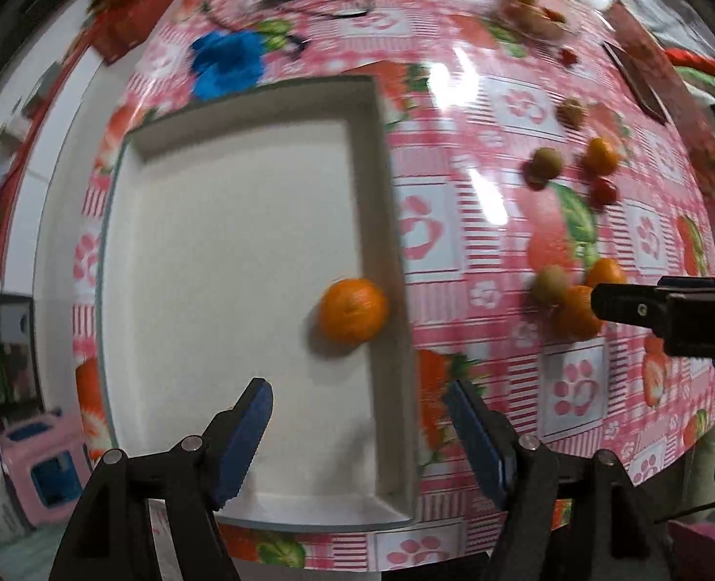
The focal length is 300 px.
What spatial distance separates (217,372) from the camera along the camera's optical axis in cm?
20.6

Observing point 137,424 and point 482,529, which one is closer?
point 482,529

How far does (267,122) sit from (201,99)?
97mm

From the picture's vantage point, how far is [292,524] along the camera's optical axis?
15.6cm

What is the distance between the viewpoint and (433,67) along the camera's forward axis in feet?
0.79

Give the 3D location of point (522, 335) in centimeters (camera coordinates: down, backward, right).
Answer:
(3.4, -20.7, 12.9)

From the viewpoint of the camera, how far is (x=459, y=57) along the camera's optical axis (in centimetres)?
24.2

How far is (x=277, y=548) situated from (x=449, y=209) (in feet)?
1.08

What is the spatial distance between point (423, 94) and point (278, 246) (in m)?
0.20

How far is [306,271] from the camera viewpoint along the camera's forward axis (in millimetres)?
214

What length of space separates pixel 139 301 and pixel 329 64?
0.29 metres

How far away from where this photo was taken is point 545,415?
19.7 cm

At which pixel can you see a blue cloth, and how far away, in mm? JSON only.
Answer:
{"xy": [228, 62], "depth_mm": 224}

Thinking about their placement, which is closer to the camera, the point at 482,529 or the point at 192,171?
the point at 482,529

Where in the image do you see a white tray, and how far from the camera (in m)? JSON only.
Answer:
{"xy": [251, 276], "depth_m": 0.214}

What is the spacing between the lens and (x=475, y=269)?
214 millimetres

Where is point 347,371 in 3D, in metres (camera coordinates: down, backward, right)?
(0.056, -0.204, -0.007)

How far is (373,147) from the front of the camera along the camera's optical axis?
0.718 ft
